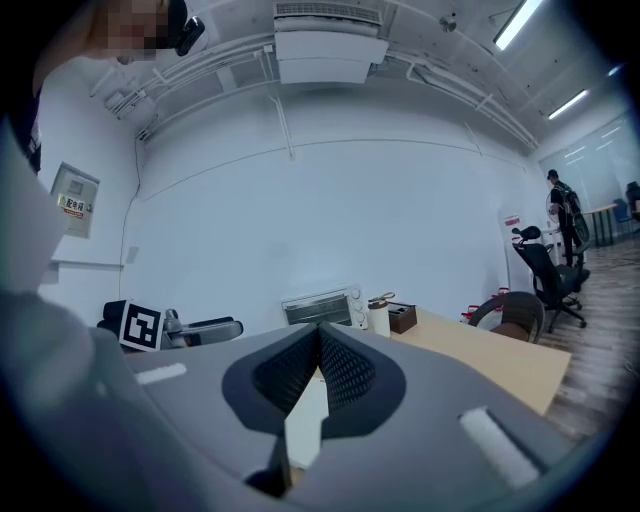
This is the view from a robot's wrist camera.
Input: What distance separates the surface at (x=262, y=239) from the camera? A rough figure will do.
Output: The camera is 1.06 m from the surface at (x=262, y=239).
Input: Please report the distance between the lens and the surface at (x=422, y=154). A rough figure will do.
Output: Around 1.22 m.
Input: Report the point-to-point distance between the surface at (x=408, y=170) and the surface at (x=414, y=333). A rough figure will do.
Output: ~1.33 m
Input: Identify the one closer to the camera: the surface at (x=408, y=170) or the surface at (x=414, y=333).
Output: The surface at (x=414, y=333) is the nearer one.
Input: Please give distance of the surface at (x=217, y=186) from the surface at (x=262, y=239). A rough figure will do.
Output: Around 0.64 m.
